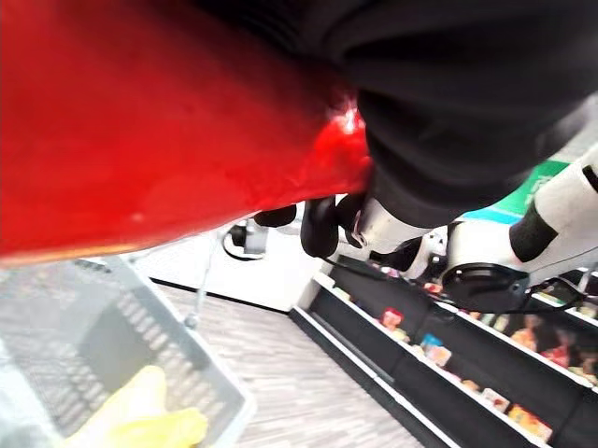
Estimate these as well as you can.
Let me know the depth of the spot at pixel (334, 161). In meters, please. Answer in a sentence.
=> From the lens, the spot at pixel (334, 161) is about 0.103m away.
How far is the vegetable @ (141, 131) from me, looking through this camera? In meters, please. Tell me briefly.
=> The camera depth at the vegetable @ (141, 131) is 0.057m.
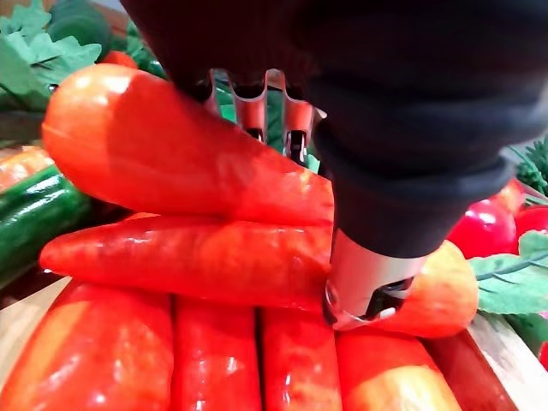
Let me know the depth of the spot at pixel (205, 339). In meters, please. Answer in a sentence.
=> From the lens, the spot at pixel (205, 339) is about 0.103m away.
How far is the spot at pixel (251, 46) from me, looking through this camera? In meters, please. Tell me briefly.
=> The camera depth at the spot at pixel (251, 46) is 0.062m.
